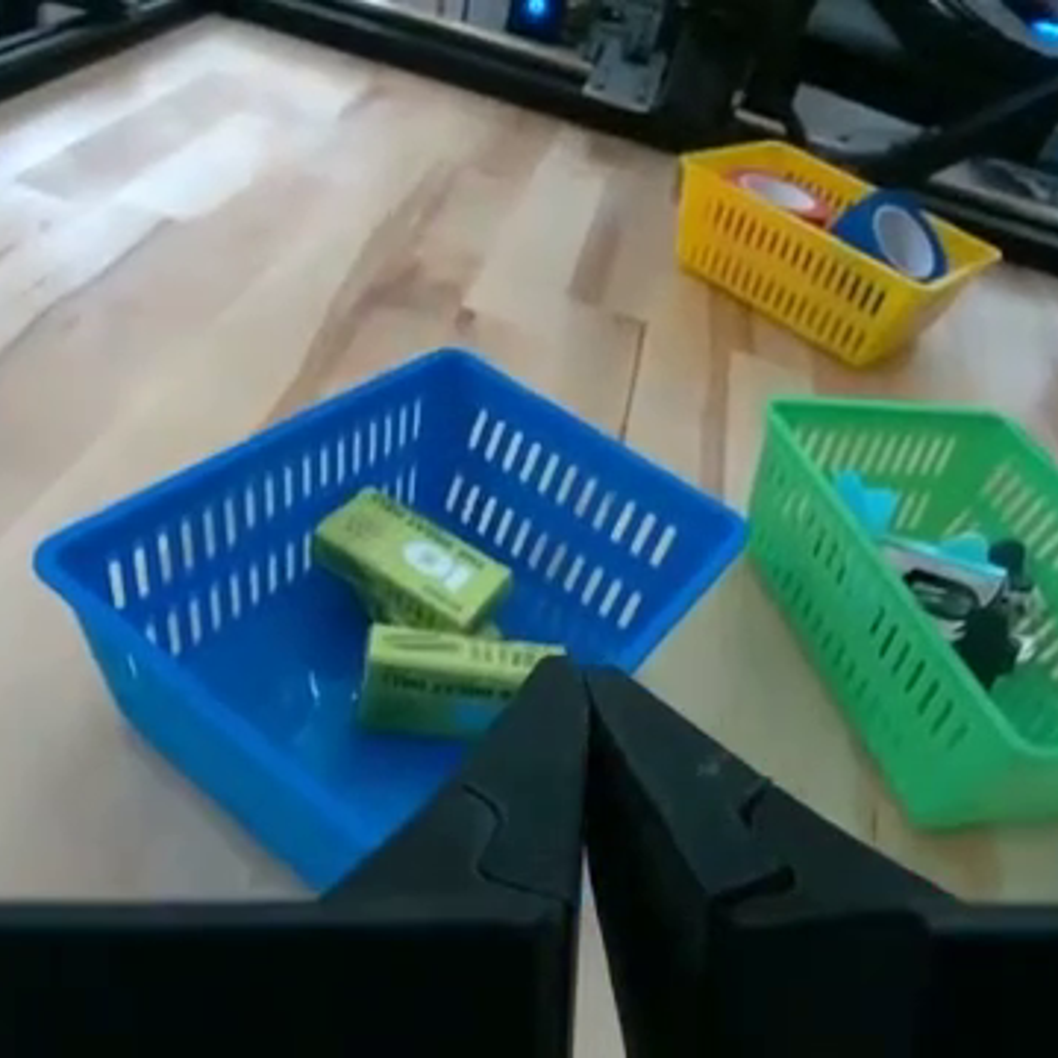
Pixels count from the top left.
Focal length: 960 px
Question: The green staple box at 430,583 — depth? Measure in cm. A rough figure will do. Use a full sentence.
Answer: In camera coordinates, the green staple box at 430,583 has a depth of 27 centimeters.

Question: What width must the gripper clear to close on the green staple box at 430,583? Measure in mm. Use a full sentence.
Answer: Measured across, the green staple box at 430,583 comes to 31 millimeters.

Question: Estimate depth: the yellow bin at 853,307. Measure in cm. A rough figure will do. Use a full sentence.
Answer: The range from the camera to the yellow bin at 853,307 is 48 centimeters.

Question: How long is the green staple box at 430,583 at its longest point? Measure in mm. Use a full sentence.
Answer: The estimated length of the green staple box at 430,583 is 54 millimeters.

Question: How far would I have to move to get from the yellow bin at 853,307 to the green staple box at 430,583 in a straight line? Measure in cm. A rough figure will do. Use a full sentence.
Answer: distance from the yellow bin at 853,307 to the green staple box at 430,583 is roughly 32 centimeters

